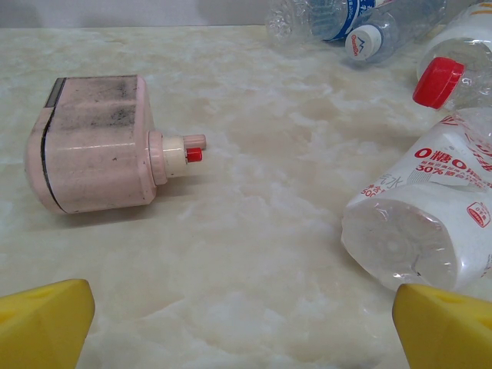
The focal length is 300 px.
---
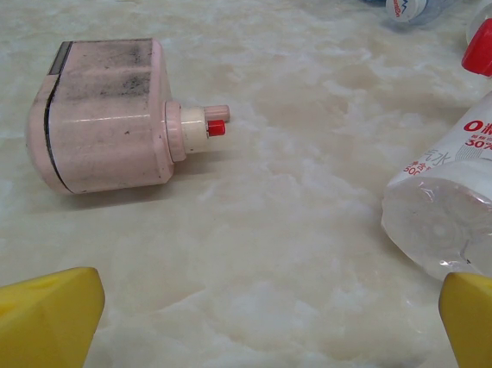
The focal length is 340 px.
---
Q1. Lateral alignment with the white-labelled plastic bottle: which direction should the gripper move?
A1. Right.

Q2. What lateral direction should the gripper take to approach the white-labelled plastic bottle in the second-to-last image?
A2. Right.

